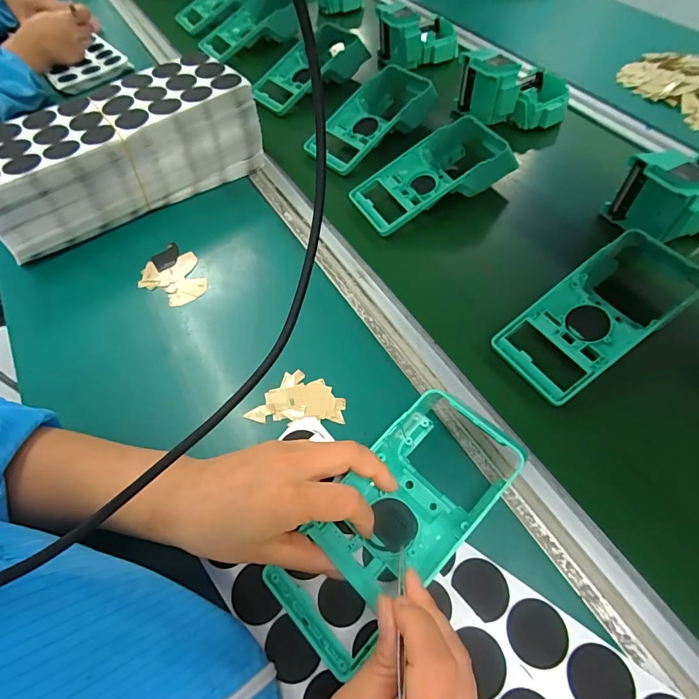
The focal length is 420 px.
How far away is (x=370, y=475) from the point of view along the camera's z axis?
271 millimetres

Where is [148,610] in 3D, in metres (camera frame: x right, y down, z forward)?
(-0.097, 0.126, 0.202)

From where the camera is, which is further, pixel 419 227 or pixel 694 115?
pixel 694 115

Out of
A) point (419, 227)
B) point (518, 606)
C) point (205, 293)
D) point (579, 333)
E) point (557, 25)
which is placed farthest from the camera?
point (557, 25)

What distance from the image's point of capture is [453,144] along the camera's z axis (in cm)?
50.5

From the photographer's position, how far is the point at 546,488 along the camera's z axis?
1.019 ft

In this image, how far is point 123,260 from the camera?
18.37 inches

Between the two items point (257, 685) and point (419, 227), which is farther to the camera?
point (419, 227)

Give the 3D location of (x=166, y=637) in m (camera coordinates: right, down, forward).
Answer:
(-0.087, 0.138, 0.199)

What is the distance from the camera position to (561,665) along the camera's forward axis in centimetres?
24.1

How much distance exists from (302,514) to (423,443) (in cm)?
12.8

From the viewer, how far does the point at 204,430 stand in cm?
21.7

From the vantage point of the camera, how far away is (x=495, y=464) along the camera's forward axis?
12.75 inches

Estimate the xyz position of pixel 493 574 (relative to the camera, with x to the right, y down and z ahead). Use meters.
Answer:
(0.093, 0.144, 0.268)

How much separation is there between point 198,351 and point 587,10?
3.049 feet

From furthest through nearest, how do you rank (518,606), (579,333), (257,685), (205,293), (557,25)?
(557,25), (205,293), (579,333), (518,606), (257,685)

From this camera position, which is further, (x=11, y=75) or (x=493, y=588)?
(x=11, y=75)

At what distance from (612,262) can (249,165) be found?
0.427m

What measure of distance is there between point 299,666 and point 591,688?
0.166m

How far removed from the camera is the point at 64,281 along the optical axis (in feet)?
1.519

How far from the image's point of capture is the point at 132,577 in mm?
211

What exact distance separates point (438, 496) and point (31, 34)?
0.875m

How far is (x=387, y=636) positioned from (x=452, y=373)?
221 millimetres
